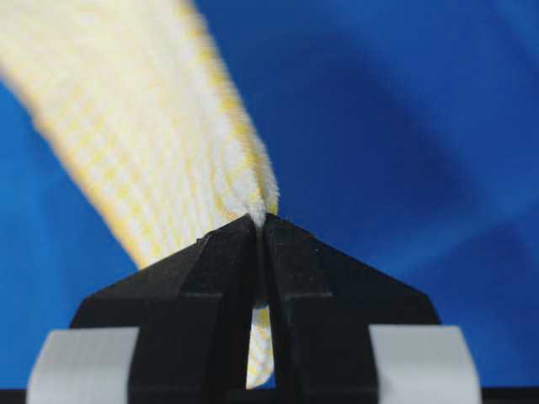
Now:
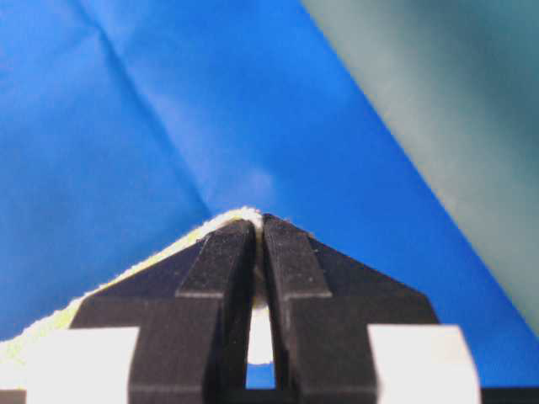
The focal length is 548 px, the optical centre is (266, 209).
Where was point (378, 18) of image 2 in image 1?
out of view
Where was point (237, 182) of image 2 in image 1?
out of view
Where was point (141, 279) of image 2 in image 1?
on the gripper
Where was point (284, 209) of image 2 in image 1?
out of view
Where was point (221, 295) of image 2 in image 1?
on the gripper
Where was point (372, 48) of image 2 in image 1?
out of view
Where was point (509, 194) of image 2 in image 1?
out of view
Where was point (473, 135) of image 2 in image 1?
out of view
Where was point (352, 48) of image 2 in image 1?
out of view
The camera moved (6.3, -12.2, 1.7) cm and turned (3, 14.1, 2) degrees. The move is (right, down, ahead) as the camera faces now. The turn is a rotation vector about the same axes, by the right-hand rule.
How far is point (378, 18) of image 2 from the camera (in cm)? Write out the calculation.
Same point in image 1: out of view, so can't triangulate
Estimated depth ≈ 34.4 cm
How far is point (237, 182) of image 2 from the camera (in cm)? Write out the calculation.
Same point in image 1: out of view, so can't triangulate
Estimated depth ≈ 33.3 cm
